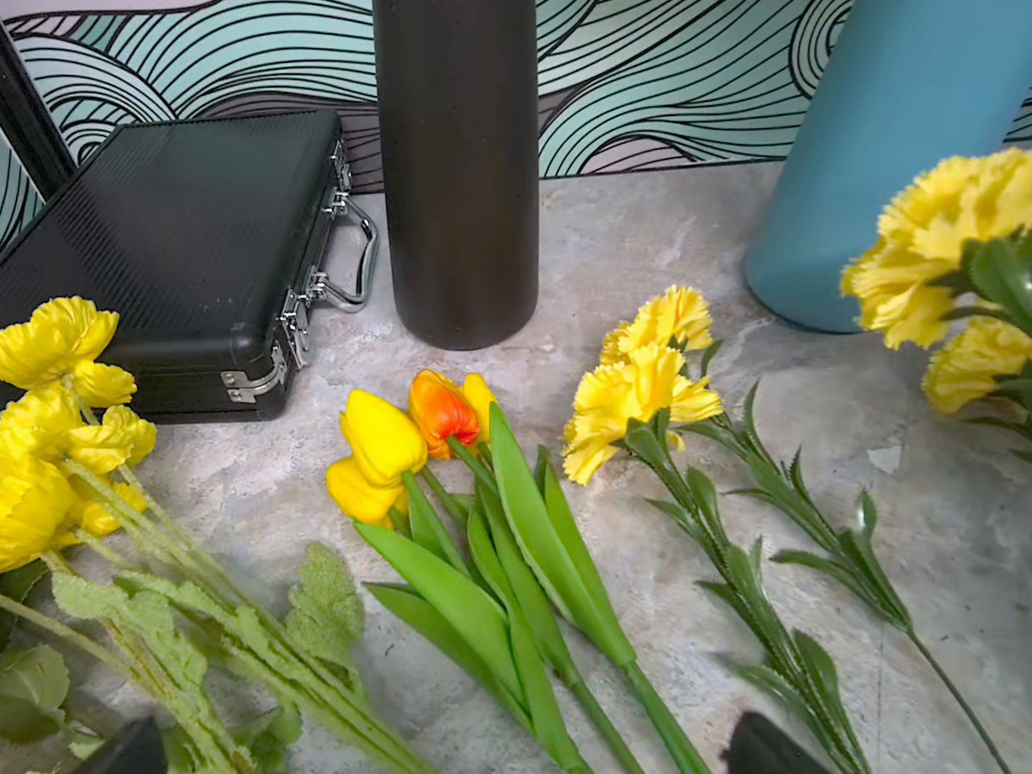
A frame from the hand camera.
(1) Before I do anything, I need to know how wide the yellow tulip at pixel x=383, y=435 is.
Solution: ~3.0 cm
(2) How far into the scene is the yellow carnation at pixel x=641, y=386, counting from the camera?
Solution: ~27.7 cm
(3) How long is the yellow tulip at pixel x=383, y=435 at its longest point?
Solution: ~4.4 cm
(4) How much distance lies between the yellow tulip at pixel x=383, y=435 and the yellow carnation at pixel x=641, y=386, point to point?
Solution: ~12.7 cm
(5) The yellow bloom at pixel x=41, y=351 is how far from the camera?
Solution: ~28.0 cm
